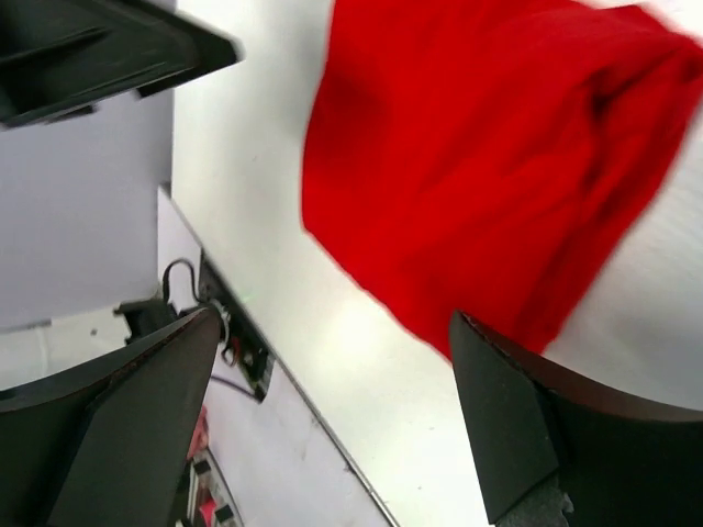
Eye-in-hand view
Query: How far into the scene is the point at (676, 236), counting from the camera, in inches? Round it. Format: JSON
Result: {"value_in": 8}
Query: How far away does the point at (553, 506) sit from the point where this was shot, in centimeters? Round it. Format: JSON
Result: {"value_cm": 8}
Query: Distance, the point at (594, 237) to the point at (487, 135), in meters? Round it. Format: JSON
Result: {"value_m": 0.07}
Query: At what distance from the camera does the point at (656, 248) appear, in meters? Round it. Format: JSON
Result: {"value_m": 0.20}
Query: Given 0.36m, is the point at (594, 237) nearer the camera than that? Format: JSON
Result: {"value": true}
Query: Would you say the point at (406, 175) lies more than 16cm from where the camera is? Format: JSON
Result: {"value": true}
